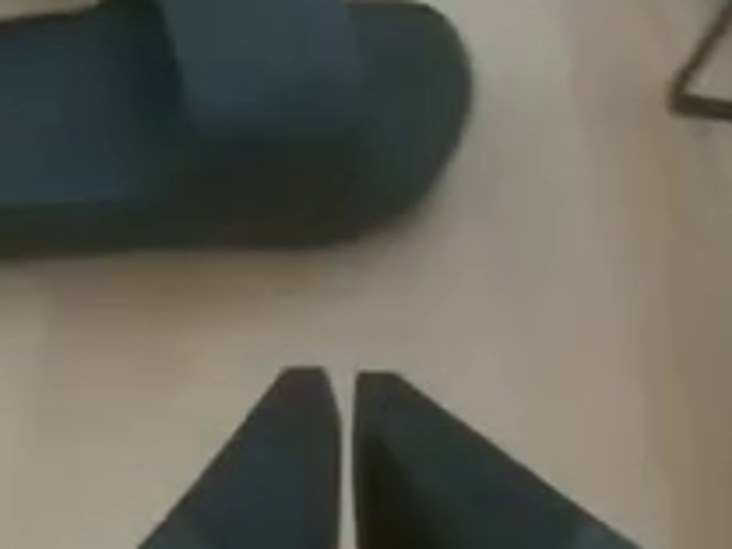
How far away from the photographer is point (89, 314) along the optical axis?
332mm

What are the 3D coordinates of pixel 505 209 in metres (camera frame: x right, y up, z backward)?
(0.047, 0.023, -0.405)

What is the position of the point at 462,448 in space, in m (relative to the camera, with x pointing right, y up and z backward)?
(0.007, -0.014, -0.092)

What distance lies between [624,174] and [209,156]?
0.174 metres

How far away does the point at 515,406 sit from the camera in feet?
1.161

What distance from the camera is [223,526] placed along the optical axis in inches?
2.93

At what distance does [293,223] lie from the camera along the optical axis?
1.162ft

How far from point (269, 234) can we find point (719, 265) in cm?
16.4

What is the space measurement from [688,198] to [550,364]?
103mm

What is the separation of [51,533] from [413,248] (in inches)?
6.02

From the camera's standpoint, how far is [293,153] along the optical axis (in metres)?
0.337

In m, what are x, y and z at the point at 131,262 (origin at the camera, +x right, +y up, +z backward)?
(-0.072, 0.004, -0.347)

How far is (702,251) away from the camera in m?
0.417

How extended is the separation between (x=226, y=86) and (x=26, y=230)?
0.071 metres

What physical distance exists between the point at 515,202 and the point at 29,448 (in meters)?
0.191

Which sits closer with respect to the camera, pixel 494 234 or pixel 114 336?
pixel 114 336

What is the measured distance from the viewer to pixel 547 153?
42.8cm

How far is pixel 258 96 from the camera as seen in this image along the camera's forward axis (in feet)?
1.077

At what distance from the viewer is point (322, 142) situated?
1.115 ft
